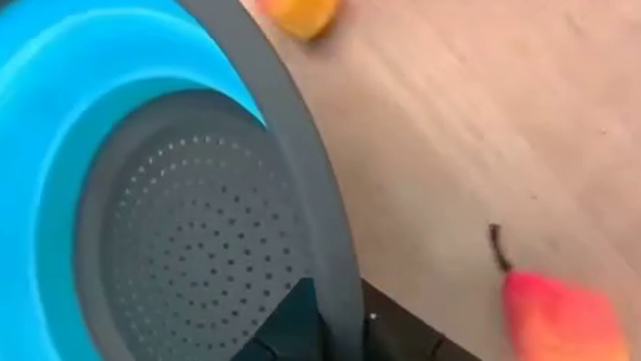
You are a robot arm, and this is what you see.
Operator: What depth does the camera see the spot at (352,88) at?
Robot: 19.8 centimeters
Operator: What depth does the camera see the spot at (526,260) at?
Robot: 16.0 centimeters
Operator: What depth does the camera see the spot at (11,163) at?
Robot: 16.7 centimeters
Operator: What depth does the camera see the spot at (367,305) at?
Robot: 8.7 centimeters
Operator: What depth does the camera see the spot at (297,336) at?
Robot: 7.3 centimeters
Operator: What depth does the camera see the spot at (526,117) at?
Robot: 16.6 centimeters
